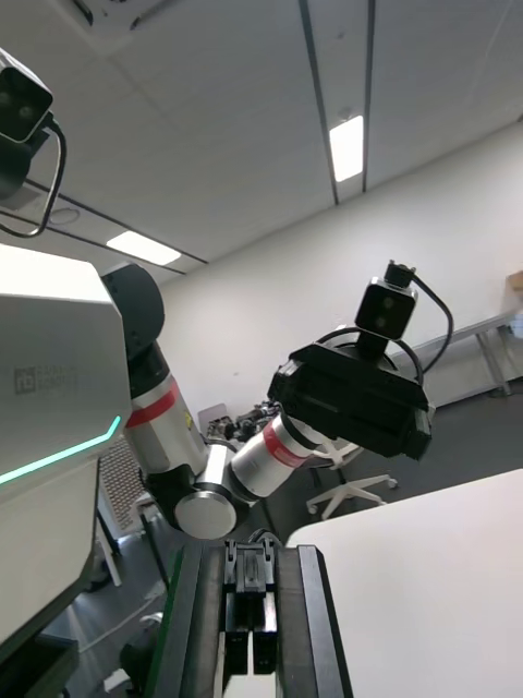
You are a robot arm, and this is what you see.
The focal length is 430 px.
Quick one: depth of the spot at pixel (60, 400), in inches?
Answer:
About 11 in from the camera.
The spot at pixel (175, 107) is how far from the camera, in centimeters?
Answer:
The depth is 236 cm.
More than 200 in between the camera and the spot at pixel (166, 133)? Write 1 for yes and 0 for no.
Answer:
0
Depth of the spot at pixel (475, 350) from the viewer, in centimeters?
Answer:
451 cm from the camera.
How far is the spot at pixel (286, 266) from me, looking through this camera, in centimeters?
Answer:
Depth: 508 cm.
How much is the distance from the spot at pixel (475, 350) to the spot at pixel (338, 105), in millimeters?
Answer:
Roughly 2896 mm in a straight line.
